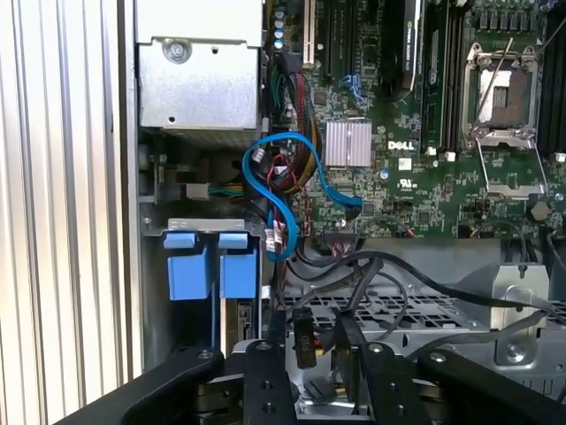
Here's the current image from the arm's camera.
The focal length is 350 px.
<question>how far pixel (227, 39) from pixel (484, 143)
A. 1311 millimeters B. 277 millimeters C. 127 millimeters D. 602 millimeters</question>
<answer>B</answer>
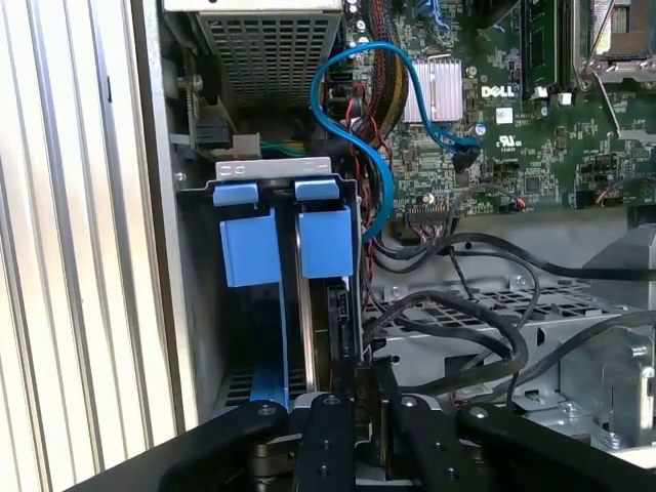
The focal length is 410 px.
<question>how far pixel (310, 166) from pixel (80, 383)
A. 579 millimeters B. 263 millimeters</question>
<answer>B</answer>
